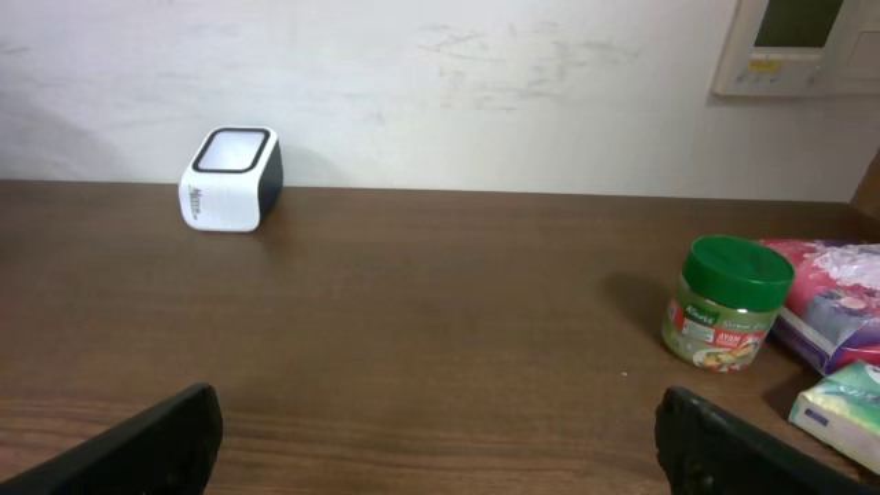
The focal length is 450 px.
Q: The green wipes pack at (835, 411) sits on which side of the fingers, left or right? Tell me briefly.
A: That's right.
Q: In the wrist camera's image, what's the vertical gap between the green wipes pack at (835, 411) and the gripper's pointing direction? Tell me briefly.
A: 13.2 centimeters down in the tool frame.
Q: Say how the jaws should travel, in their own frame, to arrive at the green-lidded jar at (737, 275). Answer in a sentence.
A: Shift 20.0 centimeters to the right, 6.9 centimeters down and 19.0 centimeters forward.
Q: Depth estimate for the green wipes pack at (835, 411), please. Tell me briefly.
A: About 26.9 centimeters from the camera.
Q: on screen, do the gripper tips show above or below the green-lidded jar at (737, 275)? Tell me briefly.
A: The gripper tips appear below the green-lidded jar at (737, 275) in the frame.
